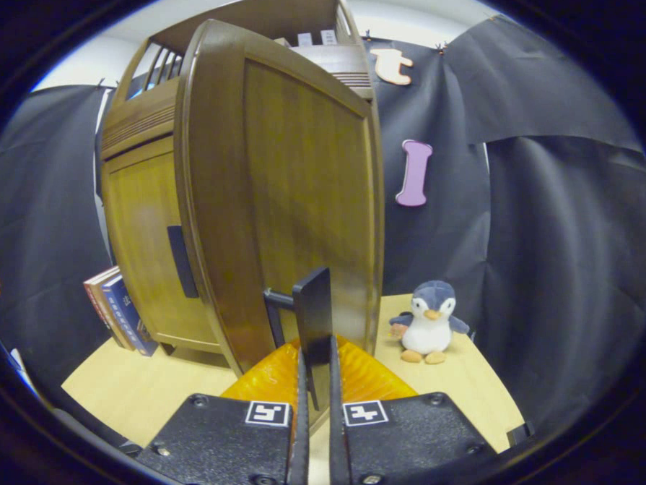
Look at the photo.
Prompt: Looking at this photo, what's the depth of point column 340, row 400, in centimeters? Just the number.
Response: 6.7

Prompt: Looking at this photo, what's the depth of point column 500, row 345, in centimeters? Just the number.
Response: 64.8

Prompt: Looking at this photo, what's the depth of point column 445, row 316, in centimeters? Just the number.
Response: 43.4

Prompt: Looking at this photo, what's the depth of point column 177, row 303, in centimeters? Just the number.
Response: 40.5

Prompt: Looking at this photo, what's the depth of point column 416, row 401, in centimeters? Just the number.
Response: 5.8

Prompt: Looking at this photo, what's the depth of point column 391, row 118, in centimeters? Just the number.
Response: 75.9

